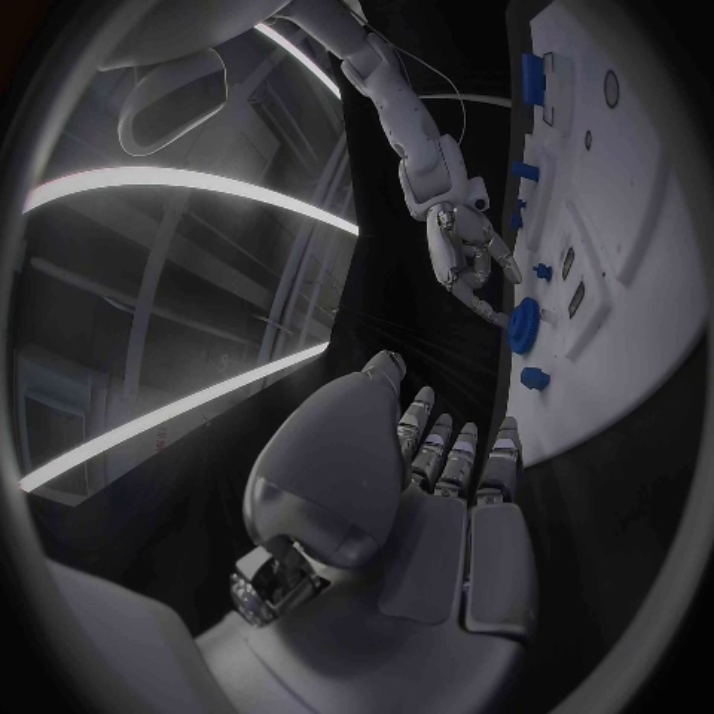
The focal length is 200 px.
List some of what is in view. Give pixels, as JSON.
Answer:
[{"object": "gear", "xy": [524, 322]}]

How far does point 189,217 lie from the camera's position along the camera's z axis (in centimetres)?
141.5
